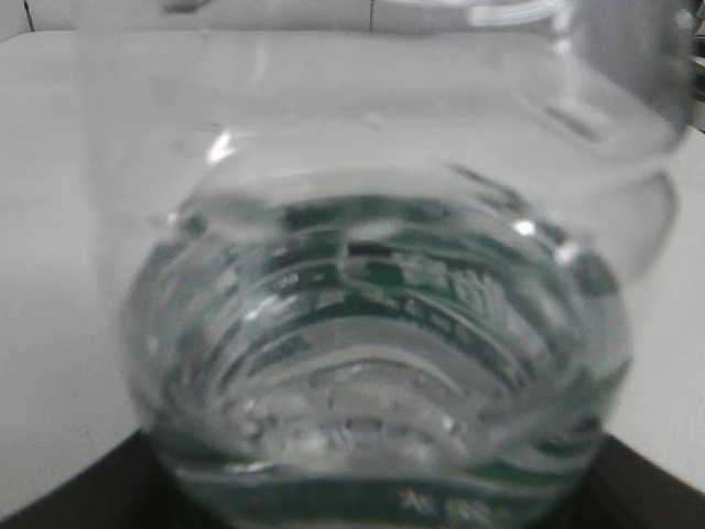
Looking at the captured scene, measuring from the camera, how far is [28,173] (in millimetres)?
310

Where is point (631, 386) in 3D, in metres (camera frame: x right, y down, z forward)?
(0.091, 0.046, 0.179)

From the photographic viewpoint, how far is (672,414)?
168 mm

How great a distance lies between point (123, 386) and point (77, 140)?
23.8 centimetres

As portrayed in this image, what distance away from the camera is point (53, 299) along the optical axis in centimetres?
21.4

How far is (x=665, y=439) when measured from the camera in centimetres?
16.0

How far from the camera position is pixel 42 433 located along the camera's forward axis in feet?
0.527

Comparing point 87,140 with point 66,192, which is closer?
point 66,192

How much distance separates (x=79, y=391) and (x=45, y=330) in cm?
3.8

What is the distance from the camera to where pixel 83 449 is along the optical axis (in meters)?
0.156

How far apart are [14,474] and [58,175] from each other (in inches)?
8.05

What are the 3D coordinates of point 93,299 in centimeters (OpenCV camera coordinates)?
(-10.2, 2.1, 21.4)

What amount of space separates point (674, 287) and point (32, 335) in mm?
250

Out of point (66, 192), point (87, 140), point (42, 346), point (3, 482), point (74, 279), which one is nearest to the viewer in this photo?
point (3, 482)

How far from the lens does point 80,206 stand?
0.914 feet

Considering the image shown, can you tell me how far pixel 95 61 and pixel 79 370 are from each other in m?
0.453

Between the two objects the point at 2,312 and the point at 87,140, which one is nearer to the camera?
the point at 2,312

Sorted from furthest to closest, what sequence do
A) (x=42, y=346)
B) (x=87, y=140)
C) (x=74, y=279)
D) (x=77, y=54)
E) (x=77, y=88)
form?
(x=77, y=54)
(x=77, y=88)
(x=87, y=140)
(x=74, y=279)
(x=42, y=346)

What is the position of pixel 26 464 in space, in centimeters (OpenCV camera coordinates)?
(-9.1, 6.1, 15.2)

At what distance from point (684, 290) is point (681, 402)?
6.7 centimetres

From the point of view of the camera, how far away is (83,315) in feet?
0.675

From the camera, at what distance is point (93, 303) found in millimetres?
212

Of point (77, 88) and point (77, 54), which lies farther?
point (77, 54)
